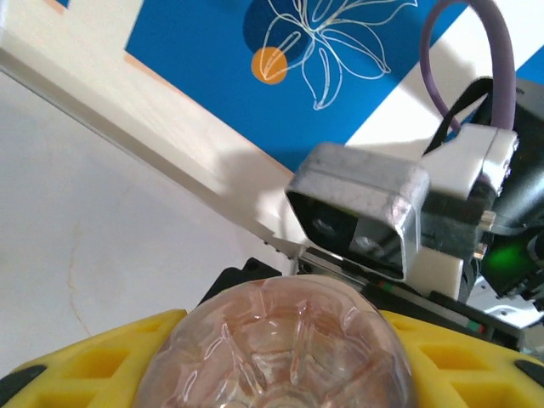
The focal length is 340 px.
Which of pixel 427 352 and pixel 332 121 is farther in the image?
pixel 332 121

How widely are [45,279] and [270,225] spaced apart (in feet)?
1.42

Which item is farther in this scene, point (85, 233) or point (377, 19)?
point (377, 19)

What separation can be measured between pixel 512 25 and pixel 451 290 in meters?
0.52

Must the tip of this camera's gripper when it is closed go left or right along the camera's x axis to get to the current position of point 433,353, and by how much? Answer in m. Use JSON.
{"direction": "right", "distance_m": 0.033}

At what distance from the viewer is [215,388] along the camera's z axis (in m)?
0.06

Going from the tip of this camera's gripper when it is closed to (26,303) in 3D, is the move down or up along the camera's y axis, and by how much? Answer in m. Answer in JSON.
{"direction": "down", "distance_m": 0.070}

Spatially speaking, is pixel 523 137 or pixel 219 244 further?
pixel 219 244

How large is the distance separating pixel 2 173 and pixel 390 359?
1.748 feet

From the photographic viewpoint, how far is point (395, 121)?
56.9cm

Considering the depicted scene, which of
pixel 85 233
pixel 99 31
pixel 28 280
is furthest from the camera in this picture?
pixel 99 31

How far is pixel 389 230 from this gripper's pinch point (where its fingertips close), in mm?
43

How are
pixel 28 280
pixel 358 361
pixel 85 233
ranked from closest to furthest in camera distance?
pixel 358 361
pixel 28 280
pixel 85 233

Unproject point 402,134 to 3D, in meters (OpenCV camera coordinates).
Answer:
(0.225, -0.119, 0.577)

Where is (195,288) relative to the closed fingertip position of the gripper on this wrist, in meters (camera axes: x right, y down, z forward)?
(-0.115, 0.090, 0.394)

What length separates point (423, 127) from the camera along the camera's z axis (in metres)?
0.56

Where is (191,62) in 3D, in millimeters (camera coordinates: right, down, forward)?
(-140, -245, 577)

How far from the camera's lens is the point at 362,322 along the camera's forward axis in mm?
68

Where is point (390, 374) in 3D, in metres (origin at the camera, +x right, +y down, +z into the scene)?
(0.022, 0.032, 0.061)

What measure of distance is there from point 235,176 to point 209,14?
0.29 meters

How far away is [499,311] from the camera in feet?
1.36

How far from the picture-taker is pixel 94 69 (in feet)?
2.01

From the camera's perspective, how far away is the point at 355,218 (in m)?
0.10

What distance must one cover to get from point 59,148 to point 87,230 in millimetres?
164

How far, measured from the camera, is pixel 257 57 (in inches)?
21.86

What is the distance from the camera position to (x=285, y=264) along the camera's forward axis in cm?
64.8

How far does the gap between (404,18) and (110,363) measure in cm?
57.2
